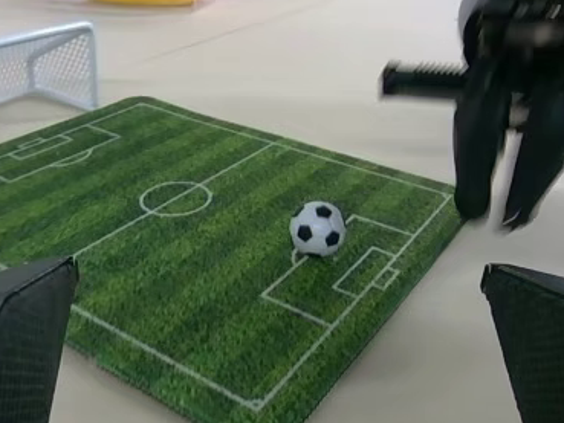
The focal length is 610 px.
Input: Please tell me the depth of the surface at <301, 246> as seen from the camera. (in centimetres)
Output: 24.4 cm from the camera.
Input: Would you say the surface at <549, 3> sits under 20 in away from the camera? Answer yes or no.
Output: yes
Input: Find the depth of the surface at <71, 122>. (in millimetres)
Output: Somewhere near 360 mm.
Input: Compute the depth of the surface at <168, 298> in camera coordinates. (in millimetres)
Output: Around 216 mm.
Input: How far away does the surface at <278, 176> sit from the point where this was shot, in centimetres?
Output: Estimated at 31.1 cm.
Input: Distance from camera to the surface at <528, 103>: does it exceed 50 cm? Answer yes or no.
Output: no
